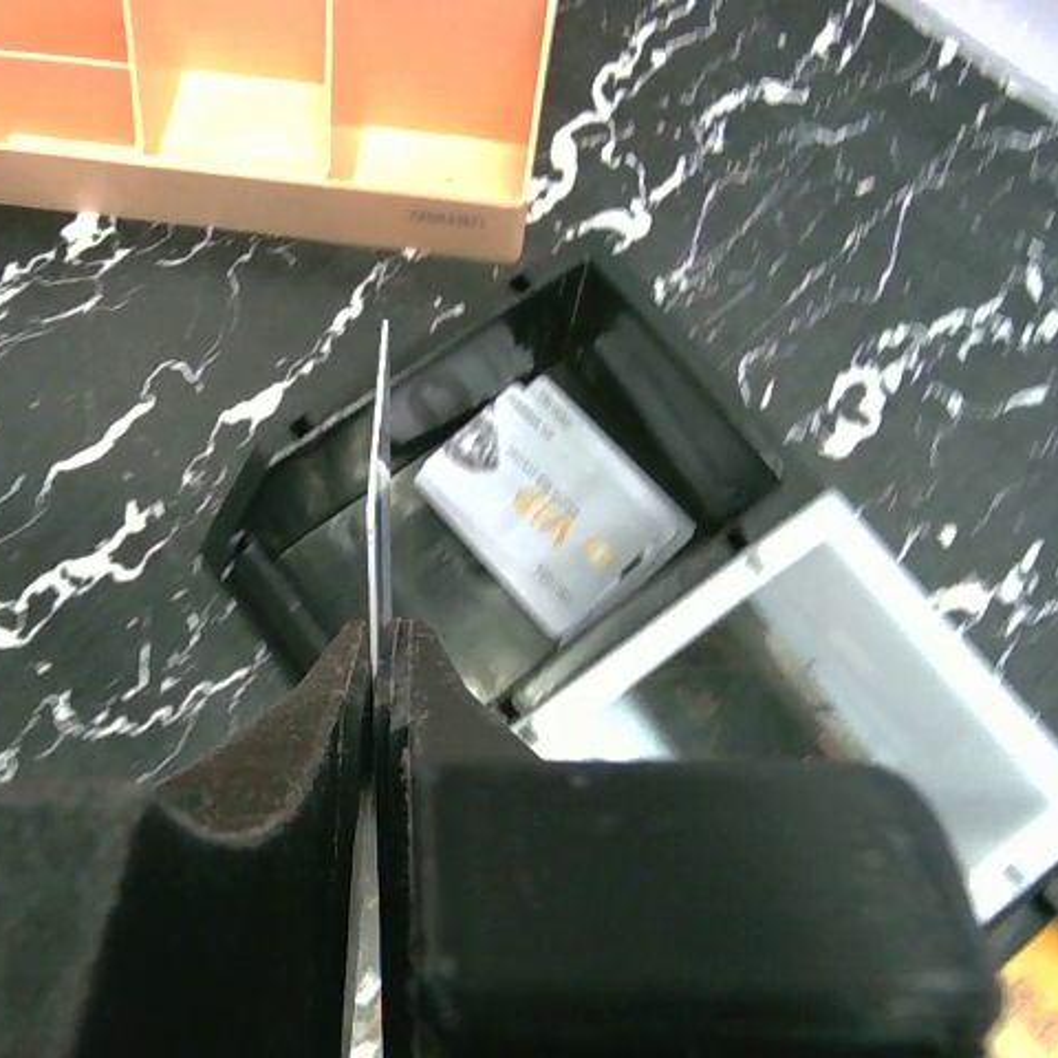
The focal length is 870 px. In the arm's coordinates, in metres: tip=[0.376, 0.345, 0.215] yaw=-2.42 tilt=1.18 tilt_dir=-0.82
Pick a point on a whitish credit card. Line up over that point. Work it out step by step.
Whitish credit card: pixel (552, 508)
Going straight down, the gripper lands at: (425, 728)
Error right in the picture ≈ 0.051 m
Error up in the picture ≈ 0.083 m
Picture right, in the arm's axes = (cos(yaw), sin(yaw)) = (cos(-2.42), sin(-2.42)) = (-0.751, -0.661)
Picture up, in the arm's axes = (-sin(yaw), cos(yaw)) = (0.661, -0.751)
Move = error right × picture right + error up × picture up = 0.051 × (-0.751, -0.661) + 0.083 × (0.661, -0.751) = (0.017, -0.096) m
Goal = tip + move = (0.376, 0.345) + (0.017, -0.096) = (0.393, 0.249) m
Length of the move = √(0.017² + (-0.096)²) = 0.097 m
Already lined up (within 0.02 m)? 0.097 ≥ 0.02, so no
